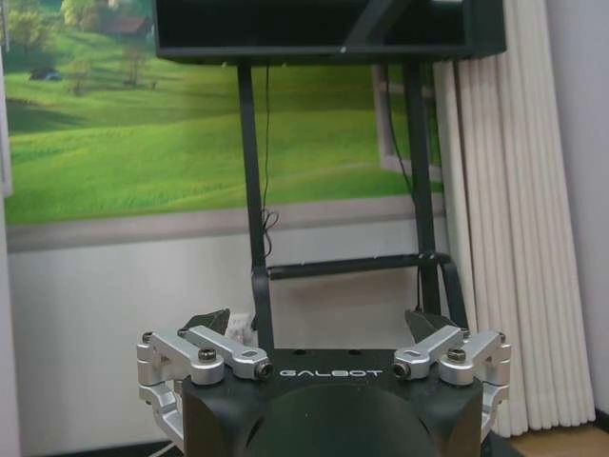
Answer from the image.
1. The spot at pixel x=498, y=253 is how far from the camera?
1.139 meters.
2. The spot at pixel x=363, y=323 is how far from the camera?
1.249 meters.
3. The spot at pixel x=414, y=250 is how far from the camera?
1.273 meters.
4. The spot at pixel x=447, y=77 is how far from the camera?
1.146 meters.
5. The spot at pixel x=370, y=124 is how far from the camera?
1.259 meters.
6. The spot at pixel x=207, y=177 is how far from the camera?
1.206 meters.
